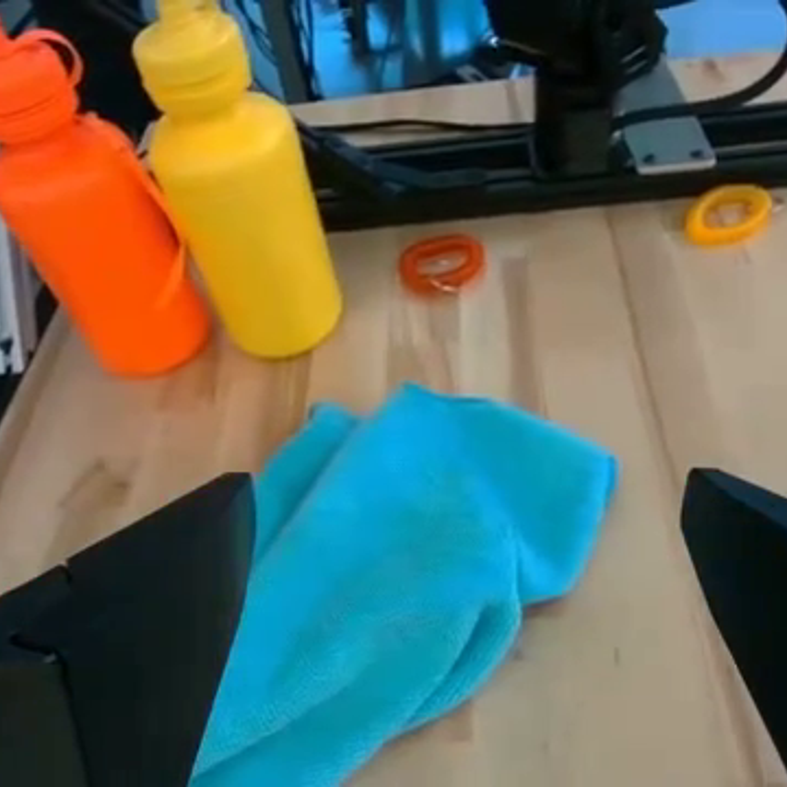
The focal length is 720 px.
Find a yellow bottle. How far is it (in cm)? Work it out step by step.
Pixel: (226, 143)
Edges: (170, 205), (297, 146)
Size in pixels = √((297 − 170)² + (205 − 146)²) = 140 px
Real size ≈ 6.8 cm
Depth = focal length × real size / size in pixels = 720 × 6.8 / 140 = 35.0 cm
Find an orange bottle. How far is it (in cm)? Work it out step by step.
Pixel: (75, 195)
Edges: (11, 228), (134, 153)
Size in pixels = √((134 − 11)² + (228 − 153)²) = 144 px
Real size ≈ 7.0 cm
Depth = focal length × real size / size in pixels = 720 × 7.0 / 144 = 35.0 cm
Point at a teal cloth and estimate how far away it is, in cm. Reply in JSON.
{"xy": [433, 501], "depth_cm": 30.0}
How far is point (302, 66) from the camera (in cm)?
148.2
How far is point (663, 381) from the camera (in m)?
0.37
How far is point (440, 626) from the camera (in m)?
0.26
